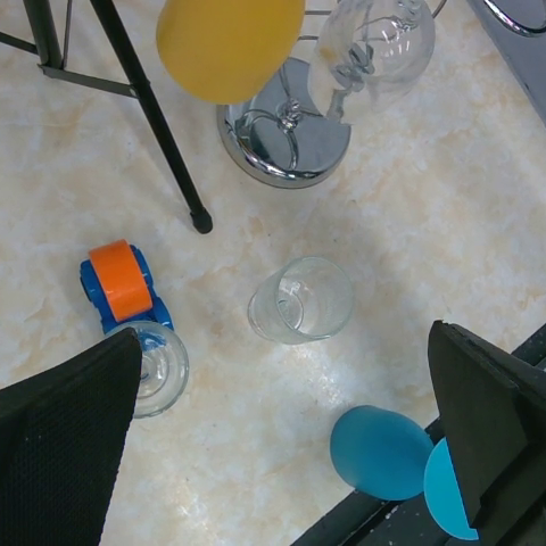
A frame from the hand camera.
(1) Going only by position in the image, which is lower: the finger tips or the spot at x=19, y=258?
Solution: The finger tips
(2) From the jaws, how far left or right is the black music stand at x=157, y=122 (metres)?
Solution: Left by 0.104 metres
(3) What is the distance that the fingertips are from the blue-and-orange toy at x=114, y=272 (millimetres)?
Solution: ~274 millimetres
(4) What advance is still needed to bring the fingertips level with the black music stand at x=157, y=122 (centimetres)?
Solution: ~25.3 centimetres
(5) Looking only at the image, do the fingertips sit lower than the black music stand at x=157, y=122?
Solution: Yes
